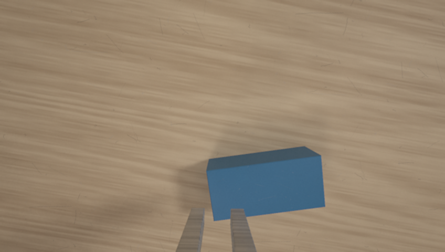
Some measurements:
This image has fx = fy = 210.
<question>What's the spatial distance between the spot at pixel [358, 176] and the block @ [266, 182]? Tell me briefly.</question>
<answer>Just about 8.2 centimetres.</answer>
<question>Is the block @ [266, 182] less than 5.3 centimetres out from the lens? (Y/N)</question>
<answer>N.</answer>
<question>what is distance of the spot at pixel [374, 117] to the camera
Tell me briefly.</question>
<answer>That's 15.4 centimetres.</answer>
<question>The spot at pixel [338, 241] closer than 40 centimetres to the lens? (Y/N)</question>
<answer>Y.</answer>
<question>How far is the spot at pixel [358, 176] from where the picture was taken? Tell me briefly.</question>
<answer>It's roughly 15.9 centimetres from the lens.</answer>
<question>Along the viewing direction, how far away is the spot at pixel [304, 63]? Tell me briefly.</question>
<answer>Its depth is about 14.9 centimetres.</answer>
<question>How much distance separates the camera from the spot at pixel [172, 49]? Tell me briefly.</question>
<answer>The depth is 14.8 centimetres.</answer>
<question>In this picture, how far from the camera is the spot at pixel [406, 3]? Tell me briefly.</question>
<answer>14.4 centimetres.</answer>
